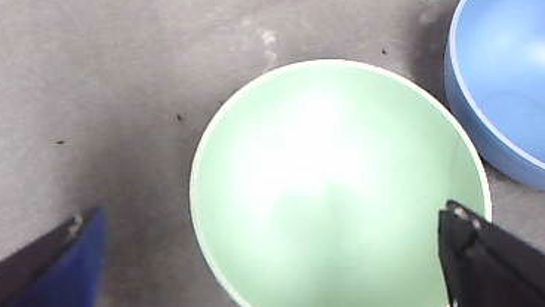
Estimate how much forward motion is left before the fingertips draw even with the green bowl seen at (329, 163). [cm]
24.8

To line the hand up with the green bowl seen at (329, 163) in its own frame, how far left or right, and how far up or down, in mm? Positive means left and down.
[-34, 112]

